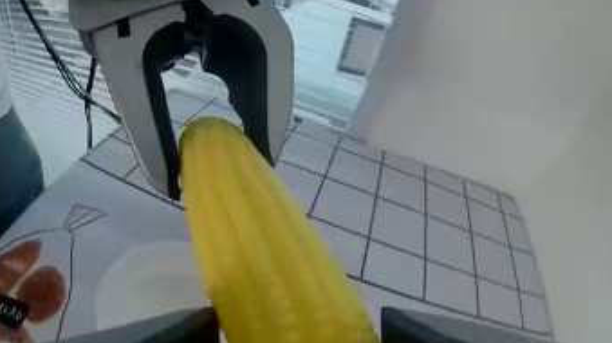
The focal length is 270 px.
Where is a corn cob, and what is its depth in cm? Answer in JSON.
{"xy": [302, 336], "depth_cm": 7.1}
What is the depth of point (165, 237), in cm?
23.8
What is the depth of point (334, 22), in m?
0.34
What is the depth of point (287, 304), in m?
0.08
